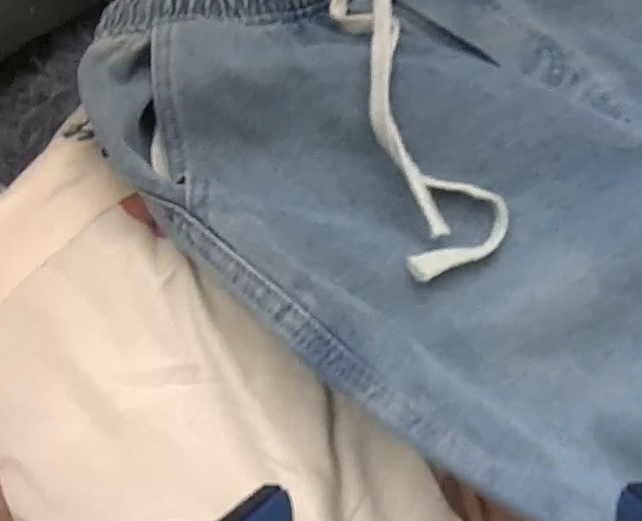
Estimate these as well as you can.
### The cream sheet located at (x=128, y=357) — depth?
29.3cm.

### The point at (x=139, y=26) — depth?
33.1cm.

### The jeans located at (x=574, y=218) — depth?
31.9cm.

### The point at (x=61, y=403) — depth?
28.3cm.

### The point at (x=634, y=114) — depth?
34.8cm.

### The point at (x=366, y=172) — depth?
33.0cm.

